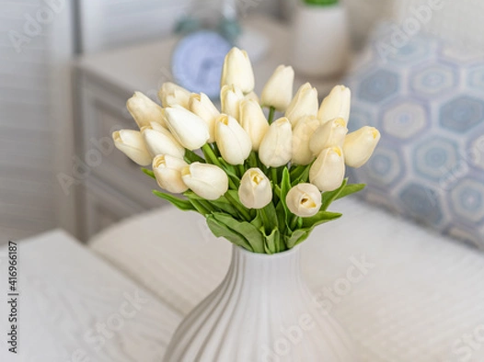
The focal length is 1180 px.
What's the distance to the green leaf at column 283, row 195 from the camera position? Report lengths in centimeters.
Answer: 112.3
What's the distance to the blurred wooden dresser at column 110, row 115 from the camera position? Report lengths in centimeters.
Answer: 199.2
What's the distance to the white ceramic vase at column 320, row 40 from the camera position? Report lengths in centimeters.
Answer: 193.0
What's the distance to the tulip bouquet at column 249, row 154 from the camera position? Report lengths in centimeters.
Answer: 115.5
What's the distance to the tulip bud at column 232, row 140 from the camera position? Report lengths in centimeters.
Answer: 110.8
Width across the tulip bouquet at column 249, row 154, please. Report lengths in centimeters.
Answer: 24.4
